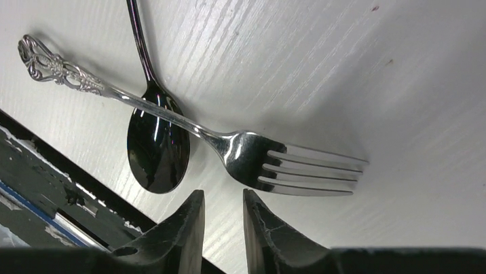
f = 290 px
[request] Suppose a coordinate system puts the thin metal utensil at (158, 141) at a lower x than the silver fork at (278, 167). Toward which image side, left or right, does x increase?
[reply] right
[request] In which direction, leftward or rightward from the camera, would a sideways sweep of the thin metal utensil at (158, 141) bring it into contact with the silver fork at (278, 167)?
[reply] rightward
